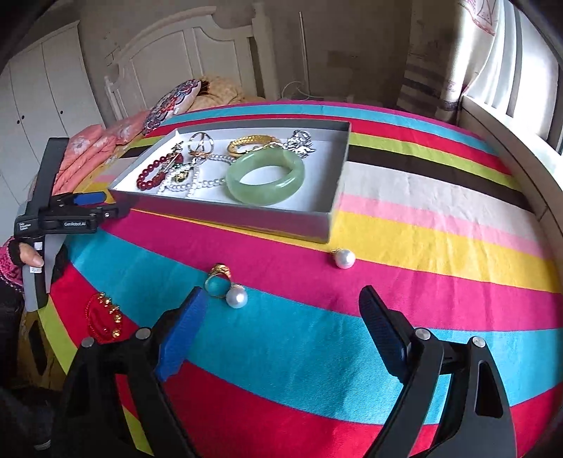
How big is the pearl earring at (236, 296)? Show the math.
Real size: about 1.6 cm
Endpoints: (234, 284), (238, 308)
Size in pixels = sqrt((238 - 234)^2 + (308 - 284)^2) = 24 px
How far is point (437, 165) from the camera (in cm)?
22.0
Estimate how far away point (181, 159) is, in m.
0.27
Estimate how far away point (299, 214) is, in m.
0.14
